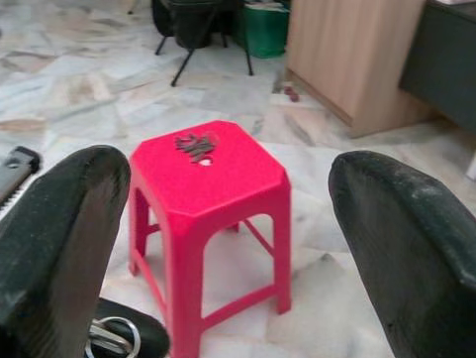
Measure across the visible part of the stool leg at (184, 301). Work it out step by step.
Real size ~ 7.2 cm
Endpoints: (166, 301), (201, 301)
Size in pixels = 201 - 166 = 35 px
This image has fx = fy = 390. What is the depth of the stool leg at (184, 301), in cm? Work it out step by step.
Depth = focal length * real size / size in pixels = 390 * 7.2 / 35 = 80.2 cm
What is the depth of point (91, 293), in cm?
7.4
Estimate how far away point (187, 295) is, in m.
0.79
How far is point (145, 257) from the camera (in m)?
1.11
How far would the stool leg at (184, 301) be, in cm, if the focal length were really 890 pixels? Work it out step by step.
Depth = focal length * real size / size in pixels = 890 * 7.2 / 35 = 183.1 cm
